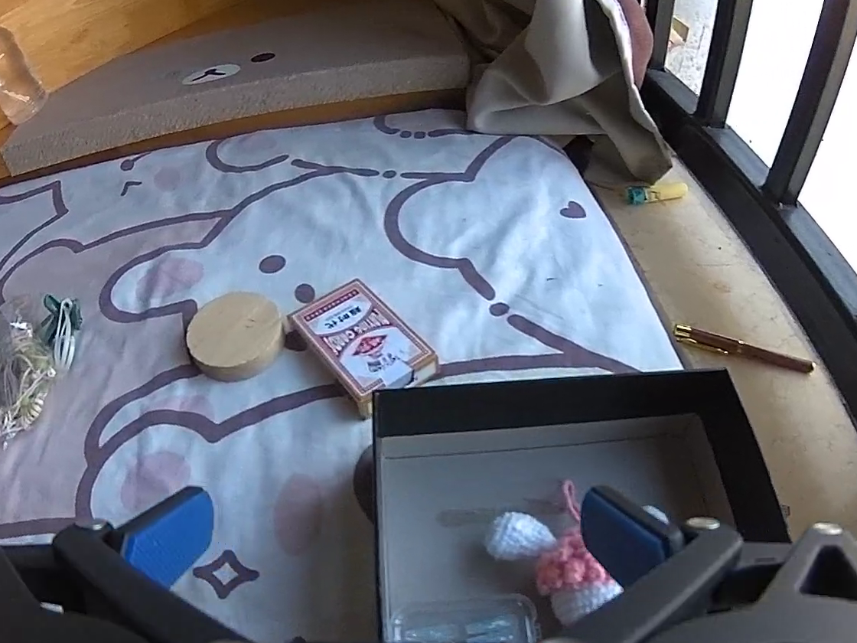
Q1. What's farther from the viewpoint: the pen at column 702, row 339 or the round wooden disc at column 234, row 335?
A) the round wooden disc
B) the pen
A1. B

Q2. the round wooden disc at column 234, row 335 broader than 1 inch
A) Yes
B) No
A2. A

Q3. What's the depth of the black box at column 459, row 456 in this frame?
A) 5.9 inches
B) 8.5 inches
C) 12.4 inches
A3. C

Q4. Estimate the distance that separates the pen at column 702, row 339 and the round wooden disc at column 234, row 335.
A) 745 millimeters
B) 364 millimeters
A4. B

